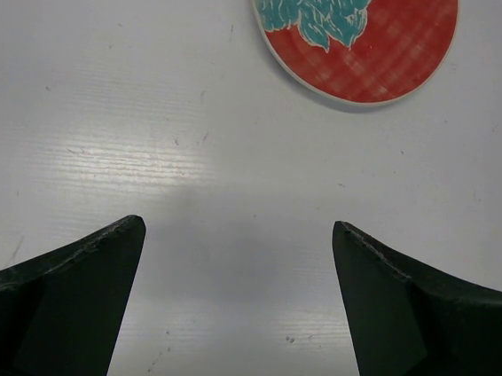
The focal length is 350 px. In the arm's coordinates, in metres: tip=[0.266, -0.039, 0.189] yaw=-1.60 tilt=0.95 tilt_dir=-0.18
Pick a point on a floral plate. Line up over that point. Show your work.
Floral plate: pixel (361, 37)
Spot straight below the gripper: (203, 215)
Offset right in the image ~ 0.150 m
Offset up in the image ~ 0.176 m
Image right, in the arm's axes = (cos(yaw), sin(yaw)) = (cos(-1.60), sin(-1.60)) = (-0.029, -1.000)
Image up, in the arm's axes = (-sin(yaw), cos(yaw)) = (1.000, -0.029)
Move = offset right * image right + offset up * image up = 0.150 * (-0.029, -1.000) + 0.176 * (1.000, -0.029) = (0.172, -0.155) m
Target = tip + move = (0.266, -0.039) + (0.172, -0.155) = (0.438, -0.194) m
Length of the move = sqrt(0.172**2 + (-0.155)**2) = 0.232 m
Lined up before moving (within 0.02 m)? 0.232 >= 0.02, so no
